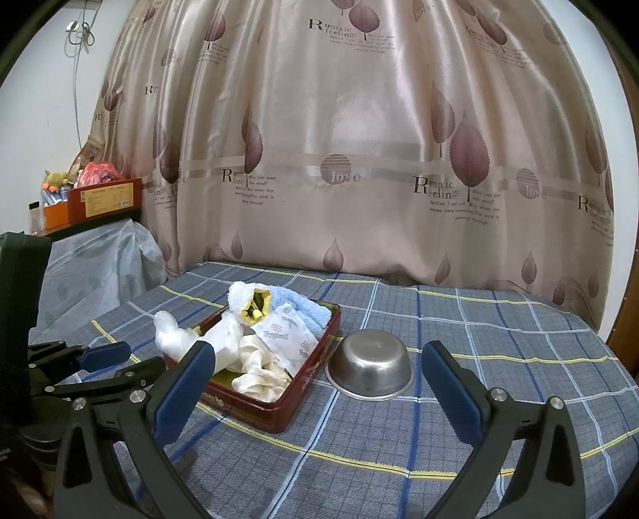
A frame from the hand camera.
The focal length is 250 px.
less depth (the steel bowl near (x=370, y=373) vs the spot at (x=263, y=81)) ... The steel bowl near (x=370, y=373).
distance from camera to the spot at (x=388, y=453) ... 19 cm.
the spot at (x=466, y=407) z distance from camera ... 6 cm.
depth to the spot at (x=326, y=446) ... 20 cm.
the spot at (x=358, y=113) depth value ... 50 cm.
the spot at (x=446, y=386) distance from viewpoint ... 8 cm.
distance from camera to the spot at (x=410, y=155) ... 49 cm.
